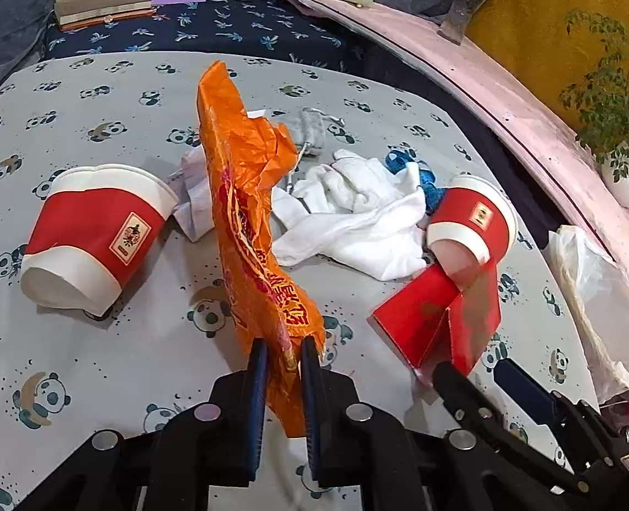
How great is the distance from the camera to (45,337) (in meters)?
0.138

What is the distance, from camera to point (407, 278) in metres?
0.242

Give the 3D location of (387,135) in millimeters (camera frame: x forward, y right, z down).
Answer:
(362, 84, -135)

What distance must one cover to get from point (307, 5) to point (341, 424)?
36.91 inches

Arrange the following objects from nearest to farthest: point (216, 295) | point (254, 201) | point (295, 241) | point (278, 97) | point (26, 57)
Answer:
point (254, 201) < point (216, 295) < point (295, 241) < point (278, 97) < point (26, 57)

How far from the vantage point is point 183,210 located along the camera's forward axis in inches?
7.86

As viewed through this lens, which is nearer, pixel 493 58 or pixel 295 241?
pixel 295 241

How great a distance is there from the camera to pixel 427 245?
0.246 m

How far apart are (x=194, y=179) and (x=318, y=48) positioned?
62.5 centimetres

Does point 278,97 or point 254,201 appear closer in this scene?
point 254,201

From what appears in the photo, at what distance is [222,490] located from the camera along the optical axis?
12.8 centimetres

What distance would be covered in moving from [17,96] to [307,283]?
403 millimetres

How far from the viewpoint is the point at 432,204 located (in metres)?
0.287

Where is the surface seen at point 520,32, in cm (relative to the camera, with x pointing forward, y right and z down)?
(84.3, 76.1, -78.8)

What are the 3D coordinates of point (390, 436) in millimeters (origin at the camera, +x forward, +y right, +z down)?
(69, 18, 42)

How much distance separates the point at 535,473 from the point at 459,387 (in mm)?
70

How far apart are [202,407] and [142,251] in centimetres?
11.4

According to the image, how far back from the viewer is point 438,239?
0.765 ft

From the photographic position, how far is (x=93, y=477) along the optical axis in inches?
1.88

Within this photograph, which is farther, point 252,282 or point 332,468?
point 252,282

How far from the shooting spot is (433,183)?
30.5 cm

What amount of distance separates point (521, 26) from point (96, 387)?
1415 mm

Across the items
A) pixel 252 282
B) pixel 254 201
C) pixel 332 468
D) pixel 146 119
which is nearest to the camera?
pixel 332 468
